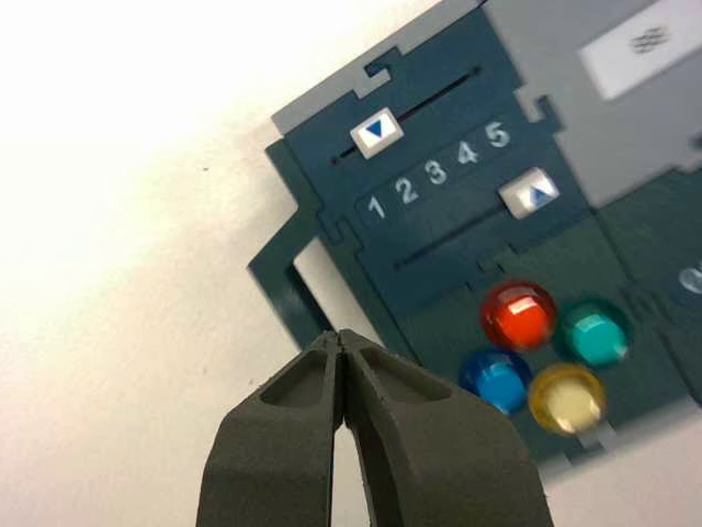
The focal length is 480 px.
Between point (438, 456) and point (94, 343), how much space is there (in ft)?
1.040

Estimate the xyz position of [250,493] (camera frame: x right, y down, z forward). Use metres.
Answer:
(-0.015, 0.033, 0.067)

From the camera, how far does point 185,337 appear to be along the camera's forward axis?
319 mm

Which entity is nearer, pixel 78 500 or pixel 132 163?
pixel 132 163

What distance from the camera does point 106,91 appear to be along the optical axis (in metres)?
0.289

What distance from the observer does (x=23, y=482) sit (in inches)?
13.55

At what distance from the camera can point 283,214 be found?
0.303m

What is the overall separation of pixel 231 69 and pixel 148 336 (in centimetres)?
18.6

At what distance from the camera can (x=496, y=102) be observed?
0.211m

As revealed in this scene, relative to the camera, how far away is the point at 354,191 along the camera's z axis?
0.718 feet

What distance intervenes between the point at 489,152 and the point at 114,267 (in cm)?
24.7

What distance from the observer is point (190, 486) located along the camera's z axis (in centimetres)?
34.2

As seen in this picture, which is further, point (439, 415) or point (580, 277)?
point (580, 277)

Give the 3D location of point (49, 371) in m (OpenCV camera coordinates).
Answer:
(-0.220, 0.079, 0.326)

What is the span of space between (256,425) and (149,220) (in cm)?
26.0

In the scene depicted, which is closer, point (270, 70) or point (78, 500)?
point (270, 70)

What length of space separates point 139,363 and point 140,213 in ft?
0.351

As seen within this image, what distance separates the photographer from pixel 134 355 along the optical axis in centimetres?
32.2

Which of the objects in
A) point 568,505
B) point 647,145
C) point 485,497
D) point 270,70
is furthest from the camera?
point 568,505

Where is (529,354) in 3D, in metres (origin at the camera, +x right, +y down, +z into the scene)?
(0.082, 0.042, 0.227)

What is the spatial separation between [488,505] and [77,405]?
348 mm

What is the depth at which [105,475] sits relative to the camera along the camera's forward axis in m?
0.341

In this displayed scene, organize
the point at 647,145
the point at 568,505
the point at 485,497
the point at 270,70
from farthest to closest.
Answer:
1. the point at 568,505
2. the point at 270,70
3. the point at 647,145
4. the point at 485,497
